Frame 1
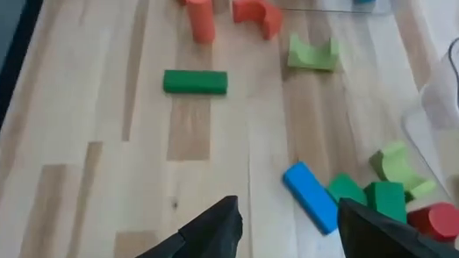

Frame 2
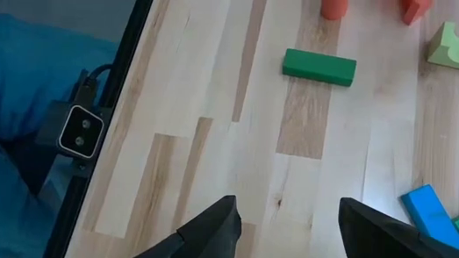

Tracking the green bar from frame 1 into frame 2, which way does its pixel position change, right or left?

right

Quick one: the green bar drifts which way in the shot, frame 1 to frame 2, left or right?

right

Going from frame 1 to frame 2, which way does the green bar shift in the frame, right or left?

right

